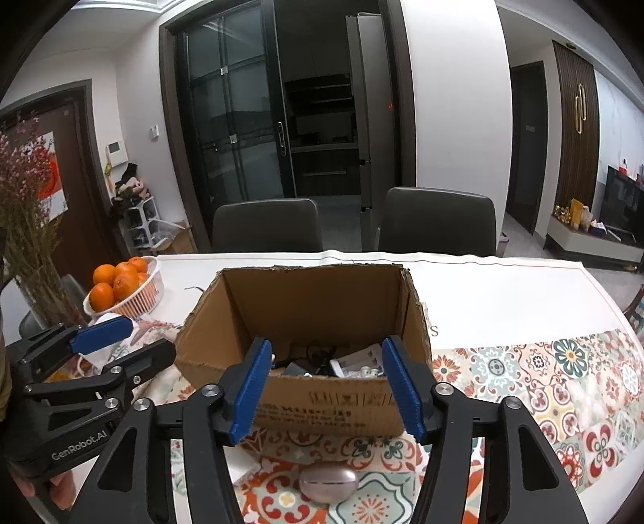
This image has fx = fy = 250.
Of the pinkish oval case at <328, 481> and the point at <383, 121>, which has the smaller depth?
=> The pinkish oval case at <328, 481>.
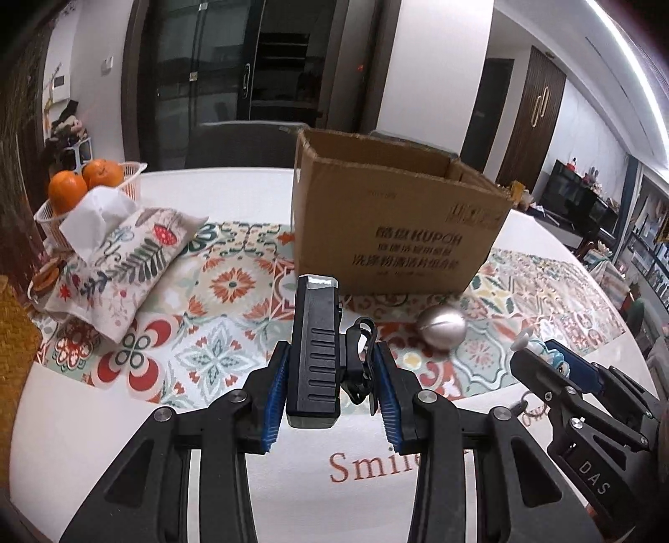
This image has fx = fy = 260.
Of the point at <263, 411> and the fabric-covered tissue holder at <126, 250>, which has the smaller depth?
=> The point at <263, 411>.
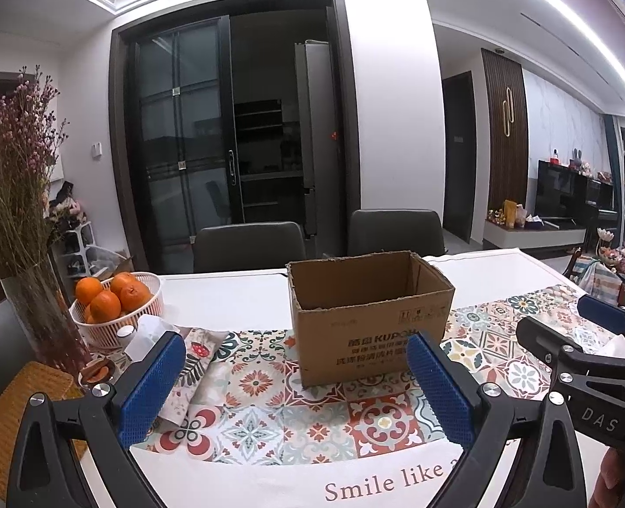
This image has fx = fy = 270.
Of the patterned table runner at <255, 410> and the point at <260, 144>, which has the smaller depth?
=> The patterned table runner at <255, 410>.
